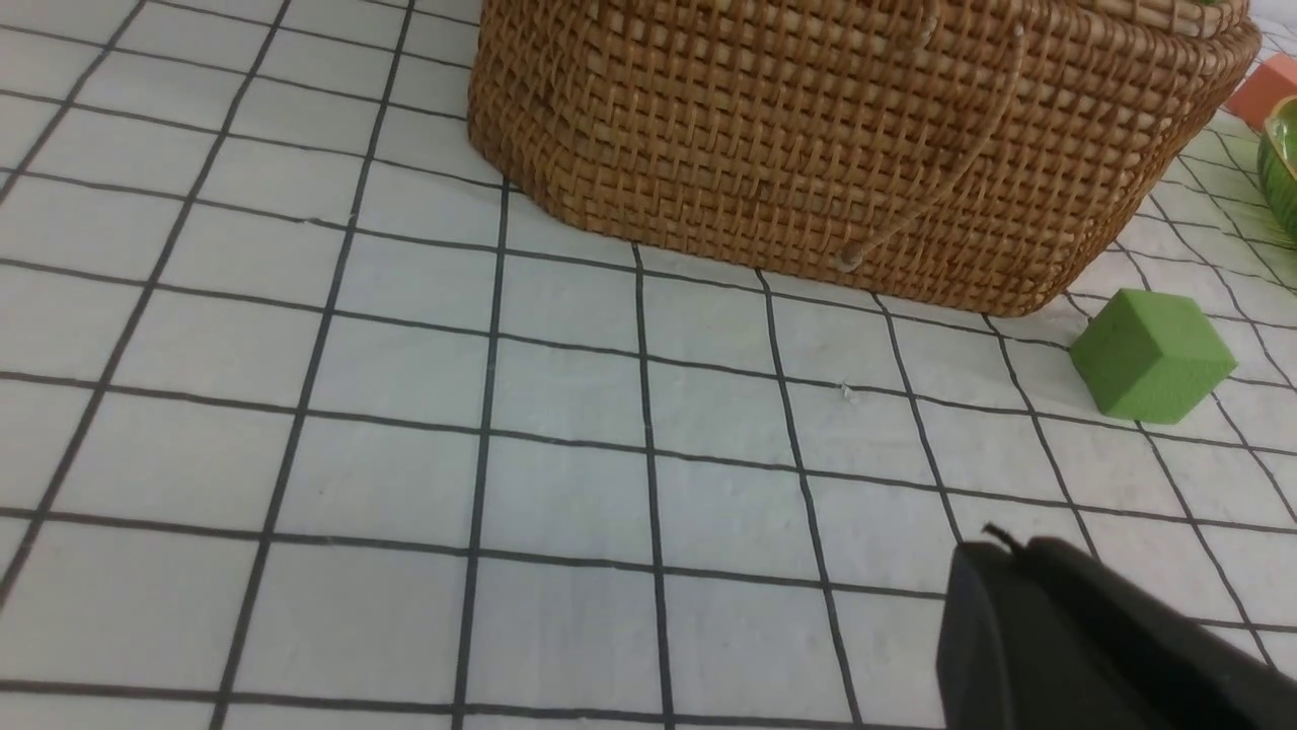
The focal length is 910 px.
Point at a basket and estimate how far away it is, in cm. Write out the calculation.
Location: (841, 143)
Opposite edges: (485, 158), (1171, 158)
Apparent span = 1171 - 485 = 686 px
True span ≈ 24.1 cm
Depth = focal length * true span / apparent span = 910 * 24.1 / 686 = 32.0 cm
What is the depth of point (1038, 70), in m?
0.281
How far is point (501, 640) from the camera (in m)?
0.208
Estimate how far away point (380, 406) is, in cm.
24.6
